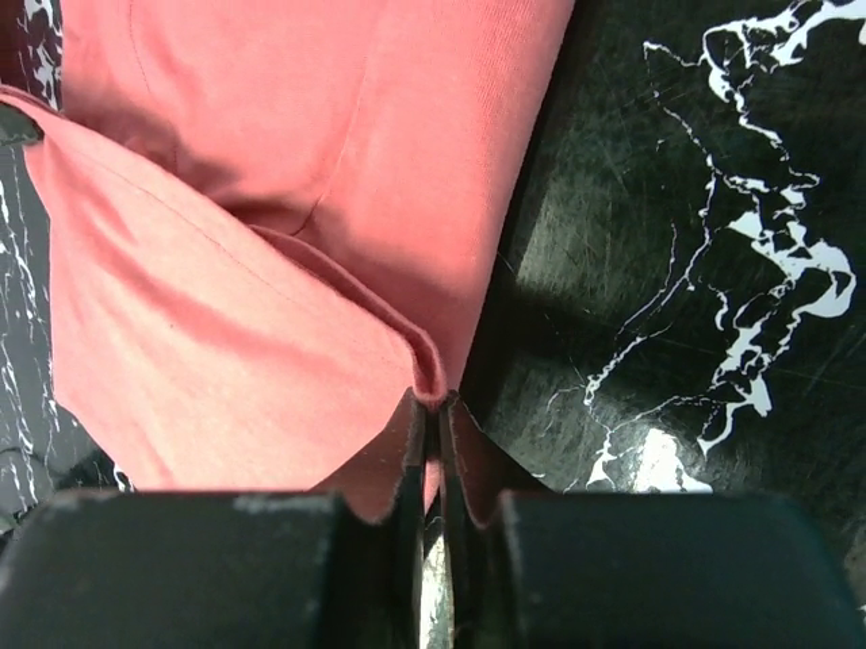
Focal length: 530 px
Lining my fingers up with the pink cloth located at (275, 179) takes a sideways move of 56mm to the left.
Looking down the gripper's axis, the fingertips are behind the pink cloth by 82mm.
